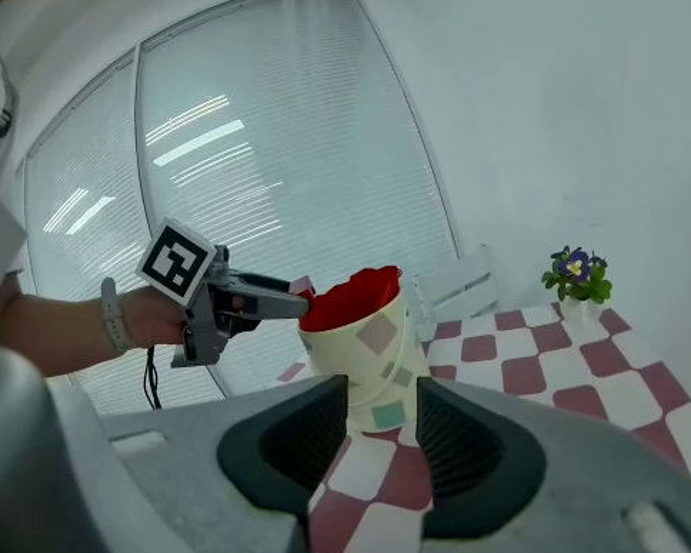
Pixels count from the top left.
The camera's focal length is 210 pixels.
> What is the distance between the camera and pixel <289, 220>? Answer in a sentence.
The z-distance from the camera to pixel <289, 220> is 0.736 m.
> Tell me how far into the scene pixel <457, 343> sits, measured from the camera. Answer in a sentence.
From the lens, pixel <457, 343> is about 0.411 m away.
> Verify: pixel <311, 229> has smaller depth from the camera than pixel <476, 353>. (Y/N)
N
